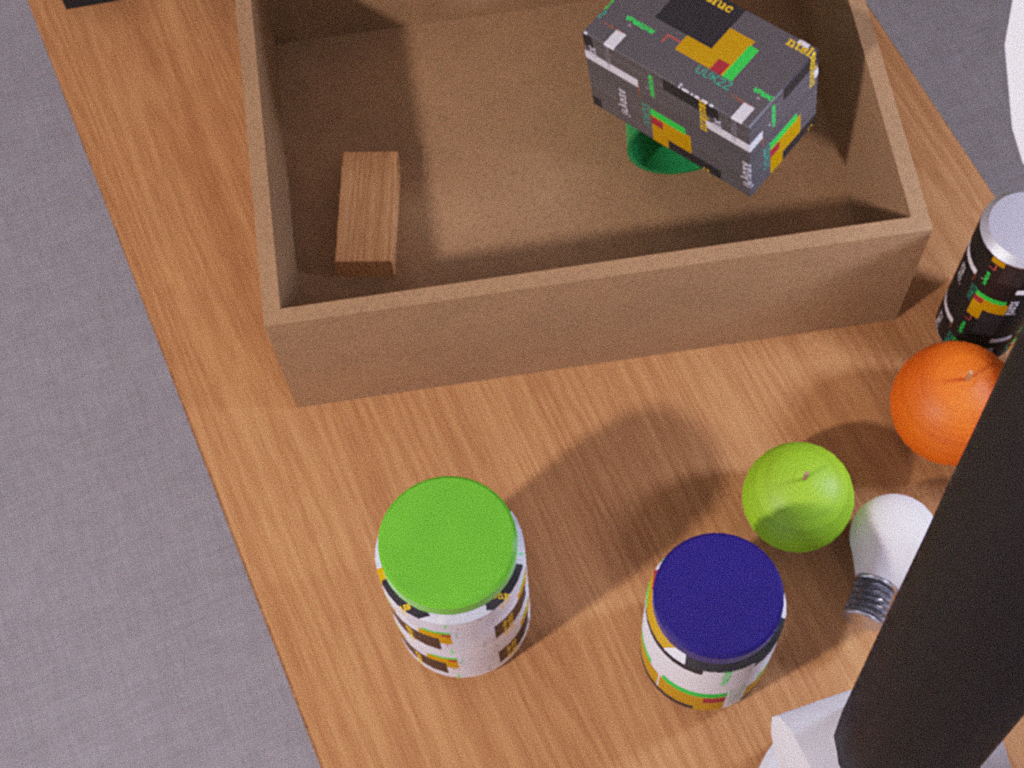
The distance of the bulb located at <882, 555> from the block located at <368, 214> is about 405 mm.
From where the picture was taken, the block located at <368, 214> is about 1066 mm away.
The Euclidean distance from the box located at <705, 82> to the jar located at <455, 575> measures 330 mm.
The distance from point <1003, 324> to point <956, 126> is 1104 mm.
